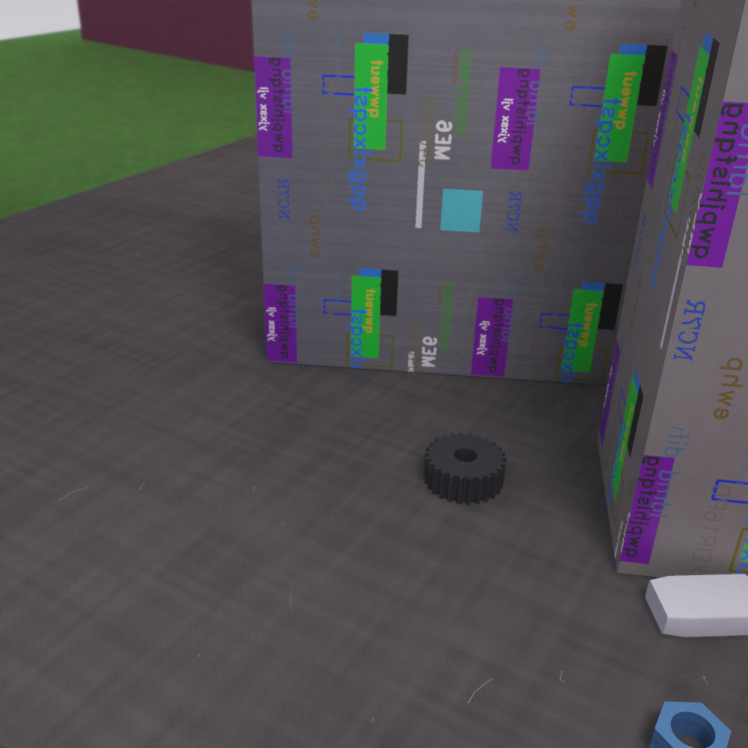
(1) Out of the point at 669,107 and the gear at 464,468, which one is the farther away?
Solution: the gear at 464,468
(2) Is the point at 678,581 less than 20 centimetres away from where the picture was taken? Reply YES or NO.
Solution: NO
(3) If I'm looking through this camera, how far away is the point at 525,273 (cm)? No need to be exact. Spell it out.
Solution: thirty-four centimetres
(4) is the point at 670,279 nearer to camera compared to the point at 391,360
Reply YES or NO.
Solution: YES
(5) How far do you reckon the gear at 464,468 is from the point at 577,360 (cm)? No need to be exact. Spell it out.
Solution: nine centimetres
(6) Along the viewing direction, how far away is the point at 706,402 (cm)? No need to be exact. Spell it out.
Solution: twenty-three centimetres
